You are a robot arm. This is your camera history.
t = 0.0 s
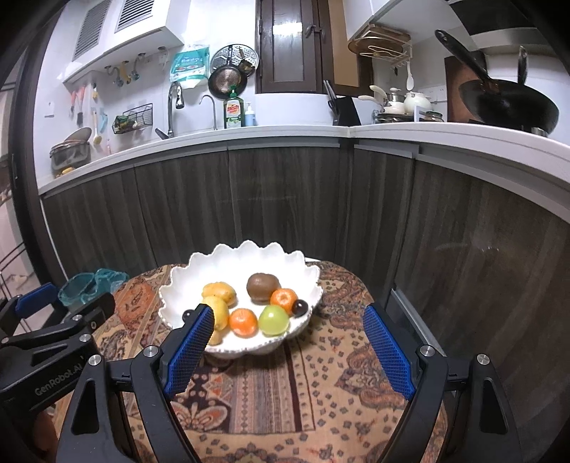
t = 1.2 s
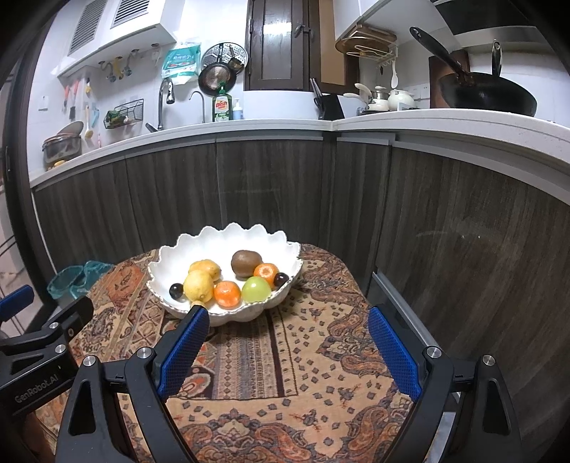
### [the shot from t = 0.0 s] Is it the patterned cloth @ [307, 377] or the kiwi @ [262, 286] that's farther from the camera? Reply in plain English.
That would be the kiwi.

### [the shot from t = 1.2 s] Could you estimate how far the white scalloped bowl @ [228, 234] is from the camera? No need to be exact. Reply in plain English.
Roughly 49 cm.

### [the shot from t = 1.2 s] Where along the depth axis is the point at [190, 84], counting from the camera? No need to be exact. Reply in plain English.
96 cm from the camera.

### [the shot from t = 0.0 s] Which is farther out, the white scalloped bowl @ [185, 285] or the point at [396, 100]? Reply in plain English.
The point at [396, 100] is the farther one.

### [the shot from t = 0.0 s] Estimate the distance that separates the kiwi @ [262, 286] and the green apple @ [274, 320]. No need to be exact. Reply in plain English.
About 8 cm, straight-line.

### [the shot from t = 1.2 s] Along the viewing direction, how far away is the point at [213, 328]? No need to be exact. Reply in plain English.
Approximately 31 cm.

